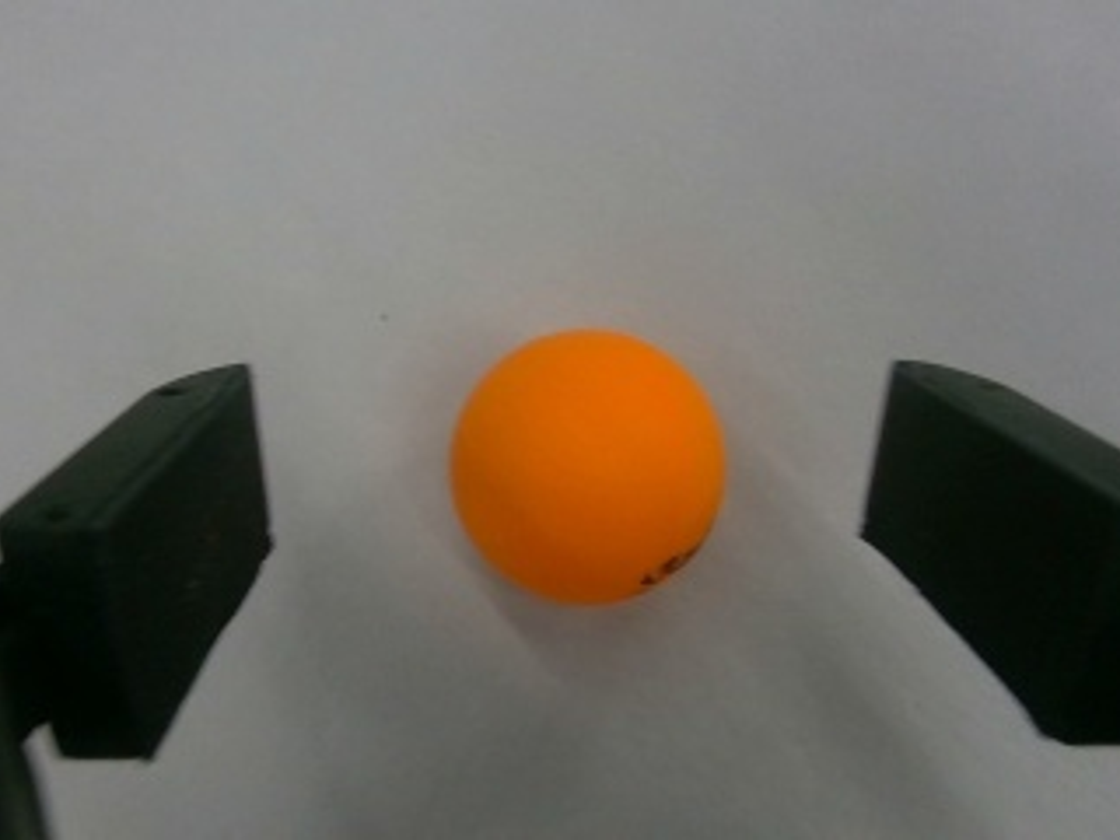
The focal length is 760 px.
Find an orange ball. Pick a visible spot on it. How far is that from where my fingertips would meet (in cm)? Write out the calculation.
Where the fingertips would meet: pixel (573, 464), depth ≈ 11.2 cm
Orange ball: pixel (589, 449), depth ≈ 9.7 cm
Ahead = object depth - fingertip depth = 9.7 - 11.2 = -1.5 cm
Right of the fingertips ≈ 0.1 cm
Down from the fingertips ≈ -0.3 cm
Total distance = √(ahead² + right² + down²) = √((-1.5)² + 0.1² + (-0.3)²) = 1.5 cm
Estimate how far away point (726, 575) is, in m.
0.130
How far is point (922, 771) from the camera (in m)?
0.124
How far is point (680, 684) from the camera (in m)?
0.128
